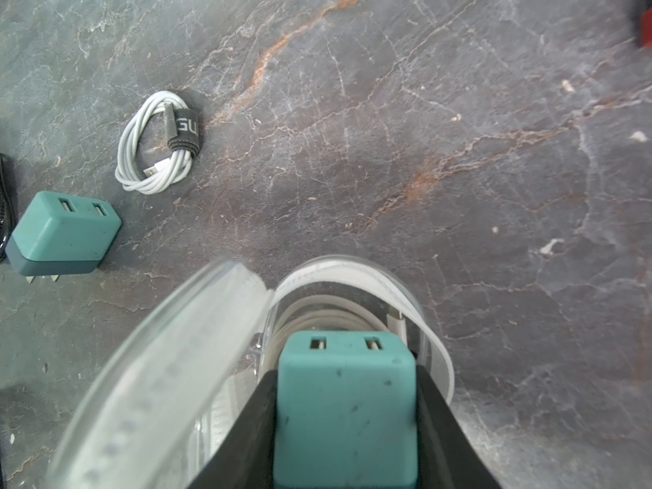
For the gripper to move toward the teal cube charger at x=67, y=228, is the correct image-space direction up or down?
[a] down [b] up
b

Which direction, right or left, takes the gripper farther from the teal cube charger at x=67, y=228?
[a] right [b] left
a

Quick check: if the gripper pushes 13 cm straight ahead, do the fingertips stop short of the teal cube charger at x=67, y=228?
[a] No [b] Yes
a

